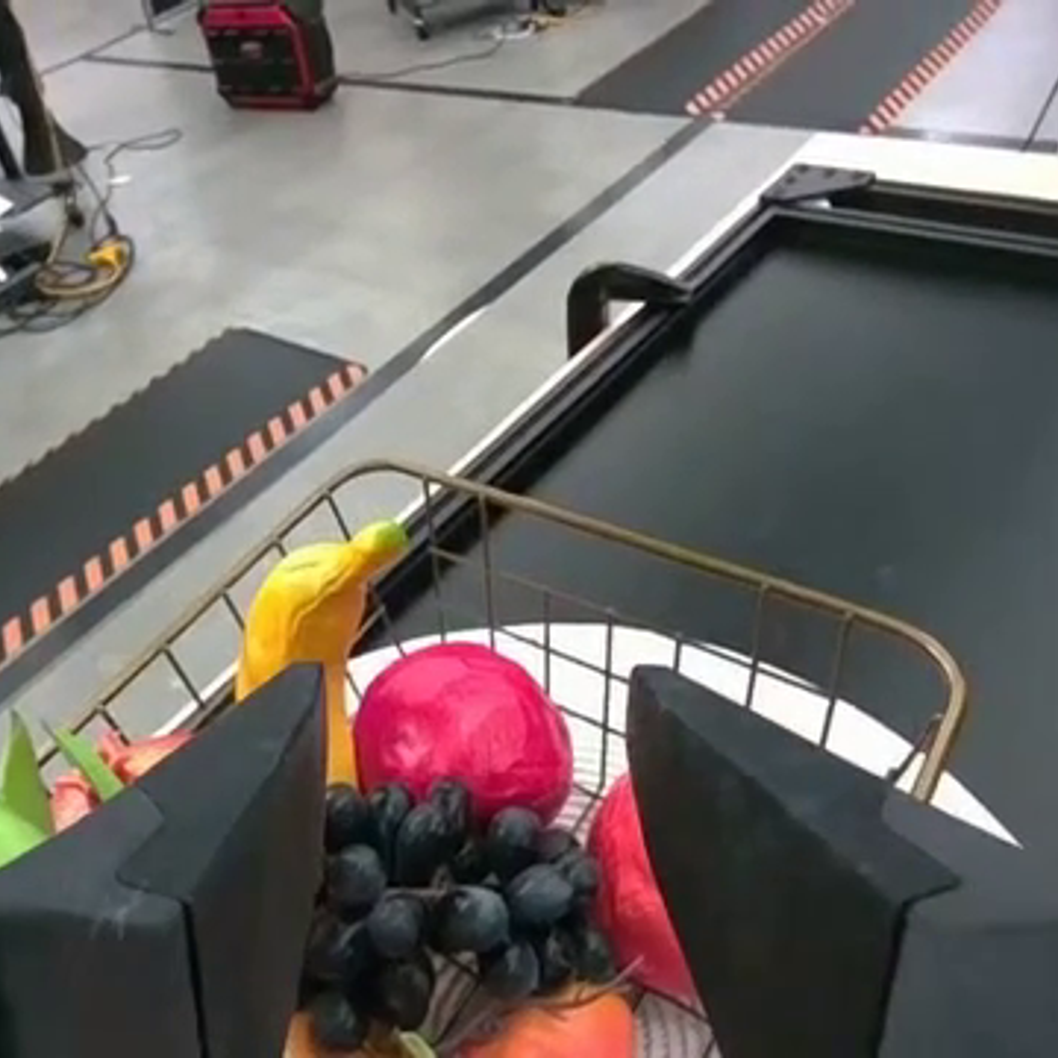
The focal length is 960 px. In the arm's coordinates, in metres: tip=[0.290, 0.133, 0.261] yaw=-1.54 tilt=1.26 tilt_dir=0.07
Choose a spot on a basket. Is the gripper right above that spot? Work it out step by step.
Basket: pixel (454, 592)
Spot straight below the gripper: below the picture
Gap right in the picture: about -0.015 m
Gap up in the picture: about 0.290 m
Picture right, in the arm's axes = (cos(yaw), sin(yaw)) = (cos(-1.54), sin(-1.54)) = (0.031, -1.000)
Picture up, in the arm's axes = (-sin(yaw), cos(yaw)) = (1.000, 0.031)
Move = gap right * picture right + gap up * picture up = -0.015 * (0.031, -1.000) + 0.290 * (1.000, 0.031) = (0.290, 0.024) m
Goal = tip + move = (0.290, 0.133) + (0.290, 0.024) = (0.580, 0.157) m
Distance to move = sqrt(0.290^2 + 0.024^2) = 0.291 m
Lined up (within 0.02 m)? 0.291 >= 0.02, so no
